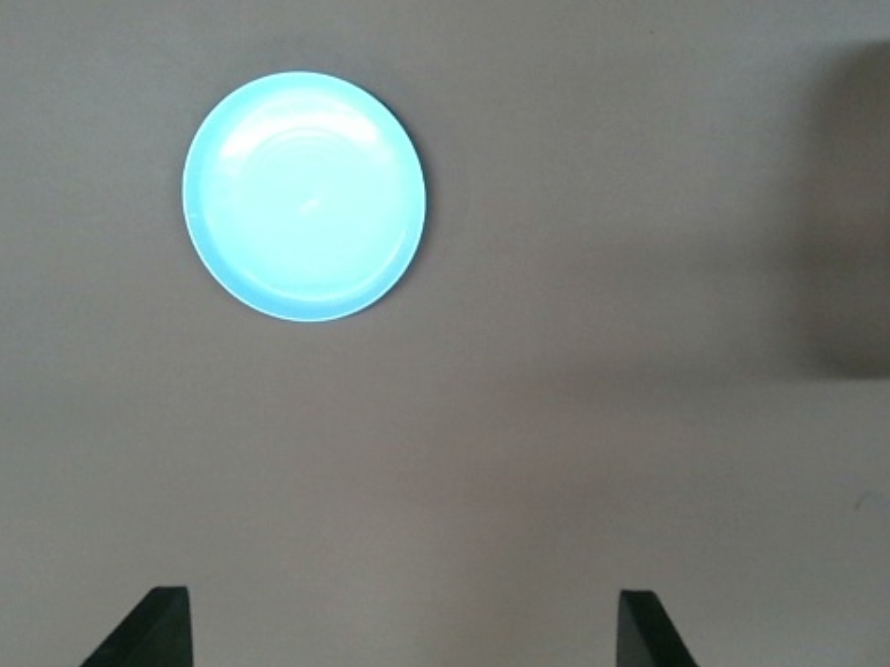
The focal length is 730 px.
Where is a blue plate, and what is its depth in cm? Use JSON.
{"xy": [303, 191], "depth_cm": 55.6}
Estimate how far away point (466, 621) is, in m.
0.653
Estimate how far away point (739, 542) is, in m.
0.624
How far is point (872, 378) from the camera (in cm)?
58.3
